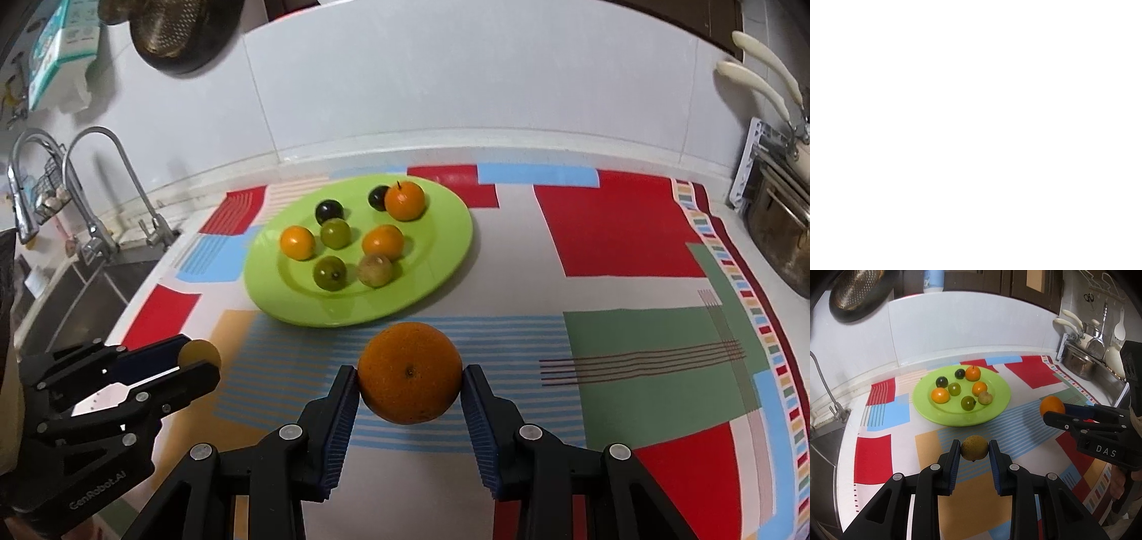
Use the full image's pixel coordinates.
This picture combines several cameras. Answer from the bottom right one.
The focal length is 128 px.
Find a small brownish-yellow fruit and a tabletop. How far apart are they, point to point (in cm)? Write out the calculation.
Small brownish-yellow fruit: pixel (974, 450), depth ≈ 11.1 cm
Tabletop: pixel (878, 415), depth ≈ 23.1 cm
Difference in the image plane ≈ 22.0 cm
Depth difference = 23.1 - 11.1 = 12.0 cm
Straight-line distance = sqrt(difference in the image plane^2 + depth difference^2) = sqrt(22.0^2 + 12.0^2) = 25.1 cm
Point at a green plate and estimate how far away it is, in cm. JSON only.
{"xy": [997, 406], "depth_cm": 24.4}
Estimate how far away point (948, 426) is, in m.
0.224
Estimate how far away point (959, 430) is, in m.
0.220
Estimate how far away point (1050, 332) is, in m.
0.431
